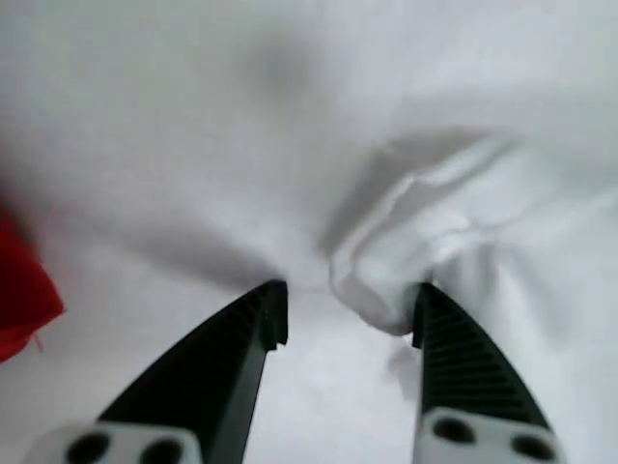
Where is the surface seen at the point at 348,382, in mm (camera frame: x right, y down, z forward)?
(14, 55, 160)

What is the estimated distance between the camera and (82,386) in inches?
6.00

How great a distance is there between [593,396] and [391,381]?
74 millimetres

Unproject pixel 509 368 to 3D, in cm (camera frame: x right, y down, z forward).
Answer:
(4.3, 2.9, 9.3)

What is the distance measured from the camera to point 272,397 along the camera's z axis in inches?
6.42

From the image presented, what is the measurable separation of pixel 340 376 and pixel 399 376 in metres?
0.021

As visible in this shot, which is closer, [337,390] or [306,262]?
[306,262]

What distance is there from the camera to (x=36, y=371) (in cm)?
14.7

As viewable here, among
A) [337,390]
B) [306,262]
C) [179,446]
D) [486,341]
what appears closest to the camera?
[179,446]

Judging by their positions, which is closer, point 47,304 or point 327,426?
point 47,304

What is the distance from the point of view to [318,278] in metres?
0.137

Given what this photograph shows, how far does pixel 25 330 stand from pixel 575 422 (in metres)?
0.187

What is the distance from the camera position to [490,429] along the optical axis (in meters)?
0.076

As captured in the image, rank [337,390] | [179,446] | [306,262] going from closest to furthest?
1. [179,446]
2. [306,262]
3. [337,390]

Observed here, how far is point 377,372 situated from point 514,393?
76 millimetres

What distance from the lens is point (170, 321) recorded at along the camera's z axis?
0.461 feet

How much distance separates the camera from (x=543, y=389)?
0.157 meters

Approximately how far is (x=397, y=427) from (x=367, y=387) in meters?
0.029

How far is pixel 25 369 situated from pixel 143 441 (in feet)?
0.332

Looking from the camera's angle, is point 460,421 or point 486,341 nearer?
point 460,421

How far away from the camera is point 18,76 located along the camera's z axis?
96 millimetres

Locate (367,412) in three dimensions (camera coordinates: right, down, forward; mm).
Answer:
(23, 70, 170)

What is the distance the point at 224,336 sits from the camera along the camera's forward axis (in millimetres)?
107
